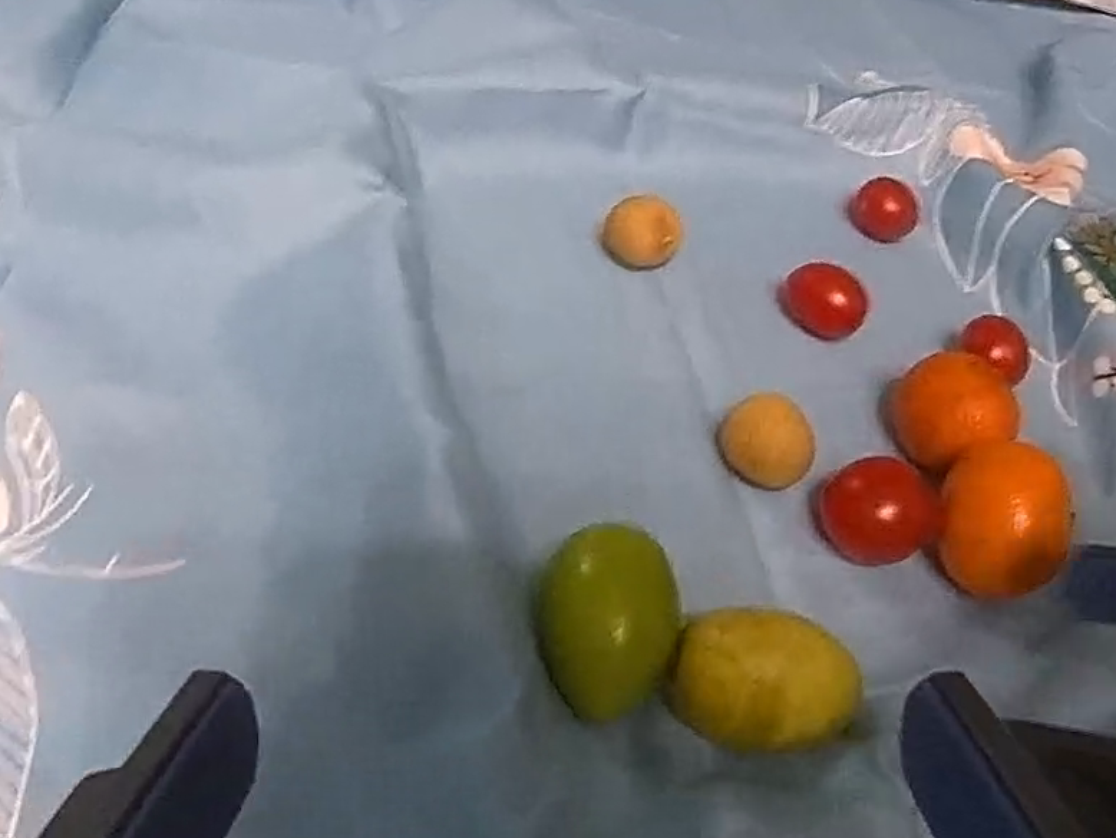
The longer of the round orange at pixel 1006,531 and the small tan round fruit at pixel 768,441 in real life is the round orange.
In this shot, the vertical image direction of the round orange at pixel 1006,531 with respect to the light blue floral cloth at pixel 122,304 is down.
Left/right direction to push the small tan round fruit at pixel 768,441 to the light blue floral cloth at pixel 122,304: left.
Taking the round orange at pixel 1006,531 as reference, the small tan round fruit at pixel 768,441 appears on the left side in the photo.
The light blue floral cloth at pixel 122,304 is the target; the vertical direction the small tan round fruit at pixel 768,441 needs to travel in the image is up.
